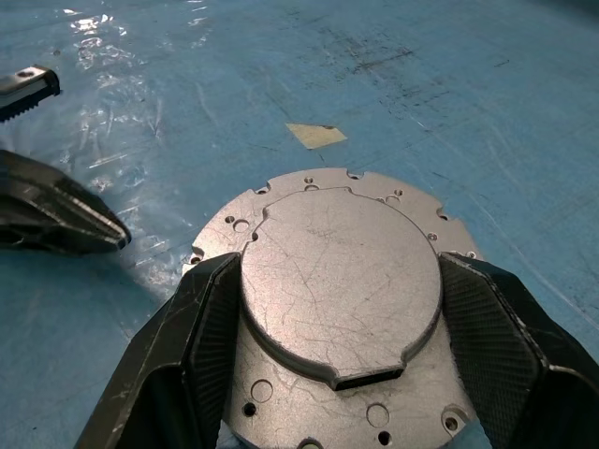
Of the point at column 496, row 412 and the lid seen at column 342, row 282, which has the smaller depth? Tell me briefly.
I'd say the point at column 496, row 412.
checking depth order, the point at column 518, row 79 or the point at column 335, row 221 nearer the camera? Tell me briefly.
The point at column 335, row 221 is the nearer one.
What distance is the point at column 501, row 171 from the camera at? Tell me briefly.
Roughly 0.187 metres from the viewpoint.
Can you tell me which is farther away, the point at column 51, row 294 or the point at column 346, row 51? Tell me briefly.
The point at column 346, row 51 is deeper.
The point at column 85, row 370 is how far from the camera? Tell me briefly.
I'd estimate 0.127 metres.
